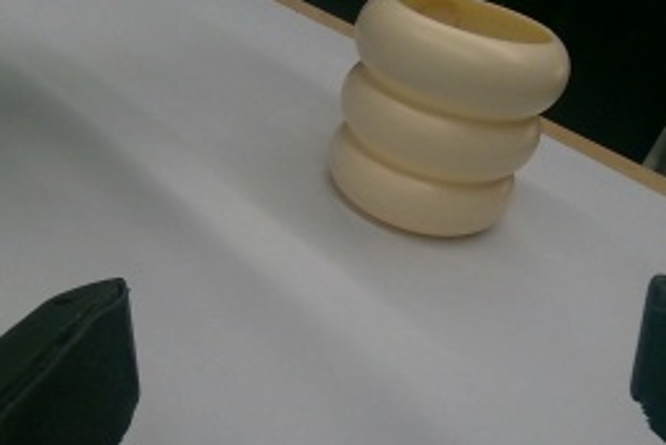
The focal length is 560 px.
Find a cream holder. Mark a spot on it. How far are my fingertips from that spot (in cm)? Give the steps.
Where the fingertips would meet: at (380, 297), depth ~ 11.2 cm
Cream holder: at (456, 78), depth ~ 23.3 cm
Forward = object depth - fingertip depth = 23.3 - 11.2 = 12.1 cm
Right of the fingertips ~ 4.1 cm
Down from the fingertips ~ -8.4 cm
Total distance = sqrt(forward**2 + right**2 + down**2) = sqrt(12.1**2 + 4.1**2 + (-8.4)**2) = 15.3 cm
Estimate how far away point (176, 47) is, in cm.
42.6
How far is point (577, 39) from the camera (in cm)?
161.7
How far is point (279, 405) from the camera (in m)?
0.188
